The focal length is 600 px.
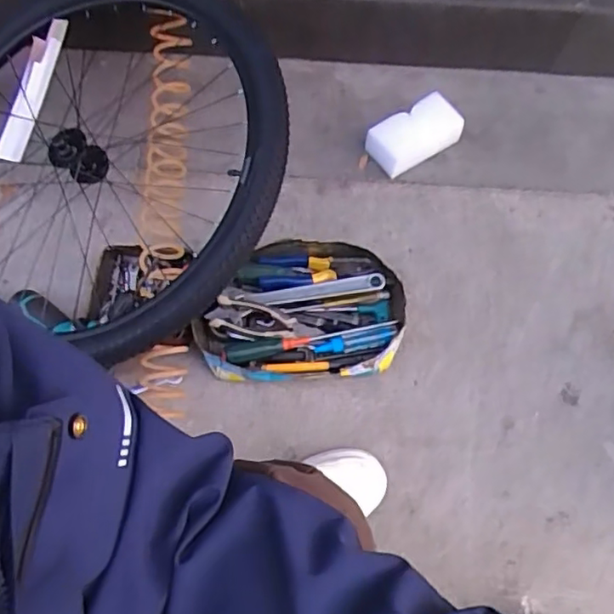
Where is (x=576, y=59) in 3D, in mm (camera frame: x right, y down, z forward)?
(498, -459, 1117)

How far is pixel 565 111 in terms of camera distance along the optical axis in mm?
1126

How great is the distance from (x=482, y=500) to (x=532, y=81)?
2.561ft

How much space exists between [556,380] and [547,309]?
0.381 ft

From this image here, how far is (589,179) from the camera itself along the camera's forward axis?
1.078 metres

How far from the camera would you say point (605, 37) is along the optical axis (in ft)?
3.499

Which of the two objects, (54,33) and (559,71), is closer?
(54,33)

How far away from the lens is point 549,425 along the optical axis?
935 millimetres

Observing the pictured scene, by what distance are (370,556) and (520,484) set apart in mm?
666

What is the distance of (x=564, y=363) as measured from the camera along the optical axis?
3.140 feet

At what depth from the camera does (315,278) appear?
0.963 m

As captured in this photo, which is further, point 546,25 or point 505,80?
point 505,80

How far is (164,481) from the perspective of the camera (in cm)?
31.9

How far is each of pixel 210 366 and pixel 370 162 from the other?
467 mm

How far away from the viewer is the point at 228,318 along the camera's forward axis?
92.4 cm

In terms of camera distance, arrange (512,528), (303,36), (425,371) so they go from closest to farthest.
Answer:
1. (512,528)
2. (425,371)
3. (303,36)

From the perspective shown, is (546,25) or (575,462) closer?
(575,462)

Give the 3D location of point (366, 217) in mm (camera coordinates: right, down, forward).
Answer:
(102, -154, 1032)

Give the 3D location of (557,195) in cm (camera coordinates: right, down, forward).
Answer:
(43.8, -19.6, 105.8)

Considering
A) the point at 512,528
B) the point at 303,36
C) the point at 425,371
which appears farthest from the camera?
the point at 303,36

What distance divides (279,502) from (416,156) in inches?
33.74

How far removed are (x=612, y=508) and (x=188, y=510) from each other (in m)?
0.794

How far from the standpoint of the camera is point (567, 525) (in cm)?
88.1
